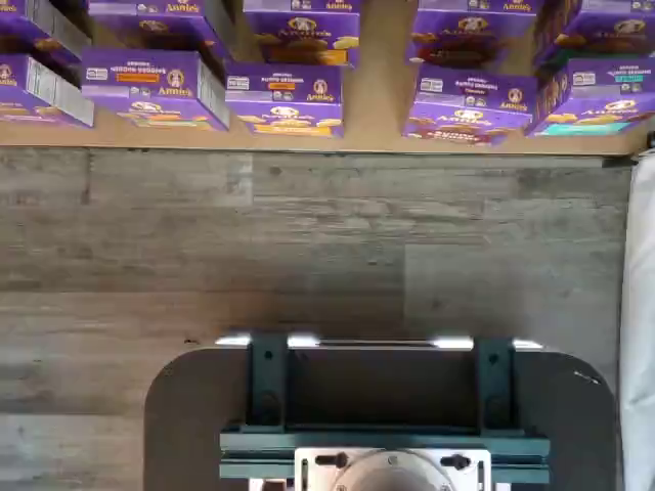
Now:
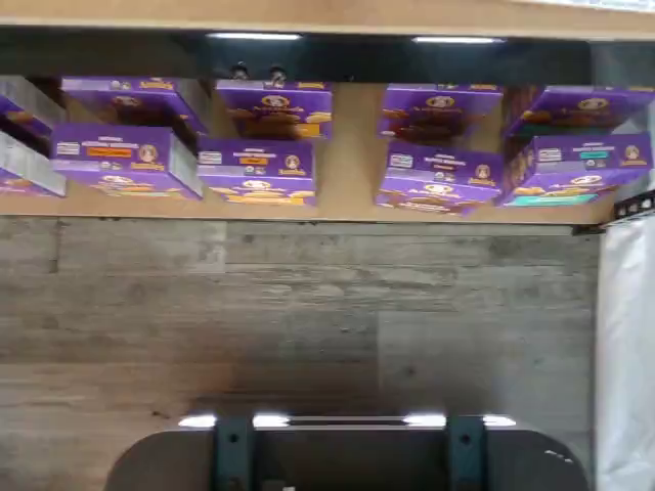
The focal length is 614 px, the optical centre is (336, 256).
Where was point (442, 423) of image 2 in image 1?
[470, 346]
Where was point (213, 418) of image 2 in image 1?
[248, 338]
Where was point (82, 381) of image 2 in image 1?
[116, 309]
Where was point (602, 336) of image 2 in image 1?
[630, 268]
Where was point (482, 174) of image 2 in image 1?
[514, 98]
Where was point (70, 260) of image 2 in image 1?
[101, 191]
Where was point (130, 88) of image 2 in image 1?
[157, 11]
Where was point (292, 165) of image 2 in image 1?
[320, 90]
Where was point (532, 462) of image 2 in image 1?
[558, 382]
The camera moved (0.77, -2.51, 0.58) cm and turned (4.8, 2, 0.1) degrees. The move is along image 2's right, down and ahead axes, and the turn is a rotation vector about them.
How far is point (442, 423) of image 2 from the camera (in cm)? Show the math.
Match in image 1: (470, 346)
Lens distortion: small
Without the rotation = (470, 346) rotated by (-4.8, -2, -0.1) degrees = (450, 398)
Shift in y = 398 − 423 = -25 px
Pixels from centre = 398 − 256 = 142 px
Depth = (focal length × move down − pixels from centre × move ahead) / shift = (614 × (-2.51) − 142 × 0.58) / (-25) = (-1541.14 − 82.36) / (-25) = -1623.5 / (-25) = 64.9 cm
